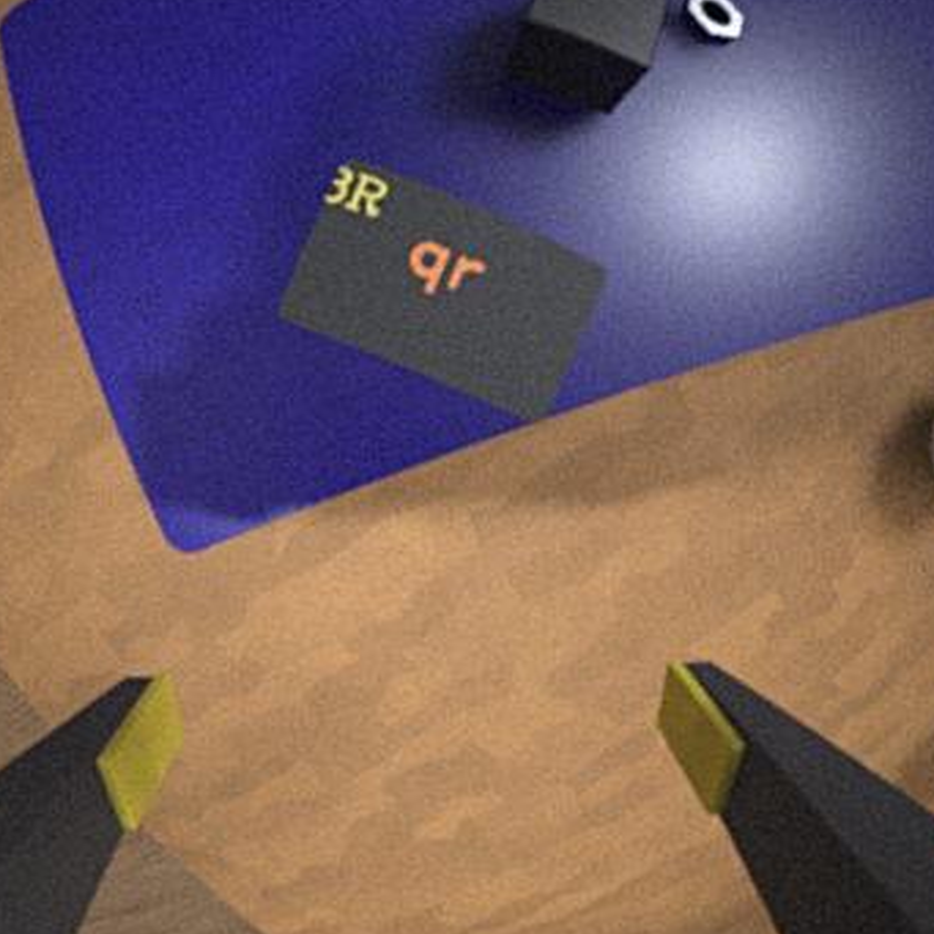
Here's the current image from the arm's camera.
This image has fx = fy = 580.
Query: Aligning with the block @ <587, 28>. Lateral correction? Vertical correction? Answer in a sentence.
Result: Correction is 1.8in right and 5.9in up.
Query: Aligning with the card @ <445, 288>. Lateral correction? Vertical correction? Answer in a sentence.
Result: Correction is 0.3in right and 3.0in up.
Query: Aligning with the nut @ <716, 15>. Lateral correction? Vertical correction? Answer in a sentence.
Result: Correction is 4.2in right and 7.6in up.
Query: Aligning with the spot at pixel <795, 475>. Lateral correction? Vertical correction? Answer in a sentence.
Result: Correction is 5.4in right and 0.9in up.
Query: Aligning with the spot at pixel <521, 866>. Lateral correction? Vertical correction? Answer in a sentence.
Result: Correction is 1.9in right and 5.8in down.
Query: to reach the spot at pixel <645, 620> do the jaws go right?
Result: yes
